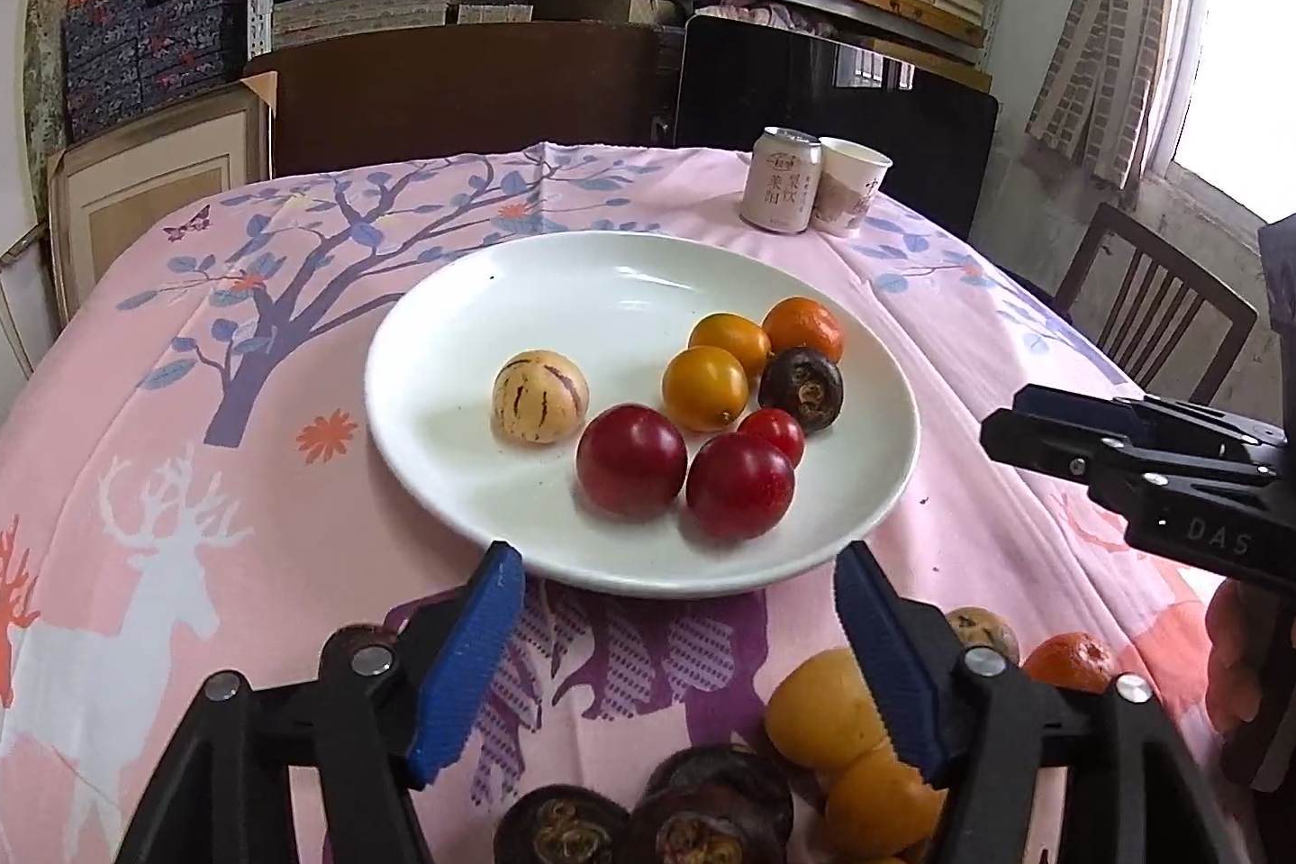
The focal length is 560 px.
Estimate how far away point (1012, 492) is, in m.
0.257
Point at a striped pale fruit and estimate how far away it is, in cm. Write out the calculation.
Position in the image: (539, 396)
Edge pixels: (538, 448), (542, 350)
Size in pixels = sqrt((542 - 538)^2 + (448 - 350)^2) = 98 px
Real size: about 4.0 cm
Depth = focal length * real size / size in pixels = 560 * 4.0 / 98 = 22.9 cm
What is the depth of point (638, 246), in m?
0.346
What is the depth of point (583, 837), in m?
0.110
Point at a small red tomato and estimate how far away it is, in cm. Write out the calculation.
Position in the image: (774, 432)
Edge pixels: (750, 414), (804, 448)
Size in pixels = sqrt((804 - 750)^2 + (448 - 414)^2) = 64 px
Real size: about 2.6 cm
Depth = focal length * real size / size in pixels = 560 * 2.6 / 64 = 22.8 cm
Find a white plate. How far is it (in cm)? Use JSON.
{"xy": [434, 324], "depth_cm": 25.8}
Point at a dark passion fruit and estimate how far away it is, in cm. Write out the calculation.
Position in the image: (801, 387)
Edge pixels: (766, 365), (840, 410)
Size in pixels = sqrt((840 - 766)^2 + (410 - 365)^2) = 87 px
Real size: about 4.1 cm
Depth = focal length * real size / size in pixels = 560 * 4.1 / 87 = 26.4 cm
